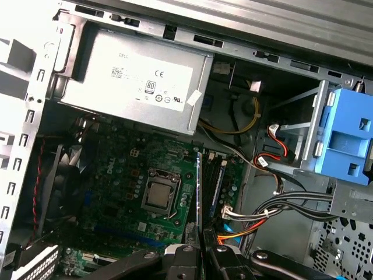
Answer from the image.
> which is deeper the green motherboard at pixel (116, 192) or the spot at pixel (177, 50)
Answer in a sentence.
Between the green motherboard at pixel (116, 192) and the spot at pixel (177, 50), the greater distance from the camera belongs to the green motherboard at pixel (116, 192).
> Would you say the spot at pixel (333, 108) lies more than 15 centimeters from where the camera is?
Yep.
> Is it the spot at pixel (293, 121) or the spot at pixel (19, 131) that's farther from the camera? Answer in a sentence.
Of the spot at pixel (293, 121) and the spot at pixel (19, 131), the more remote from the camera is the spot at pixel (293, 121).
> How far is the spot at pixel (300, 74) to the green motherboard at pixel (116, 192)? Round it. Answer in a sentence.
The estimated distance from the green motherboard at pixel (116, 192) to the spot at pixel (300, 74) is 30 centimeters.
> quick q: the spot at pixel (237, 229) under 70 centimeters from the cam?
Yep.
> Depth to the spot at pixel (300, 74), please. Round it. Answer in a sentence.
Looking through the camera, the spot at pixel (300, 74) is about 21 centimeters away.
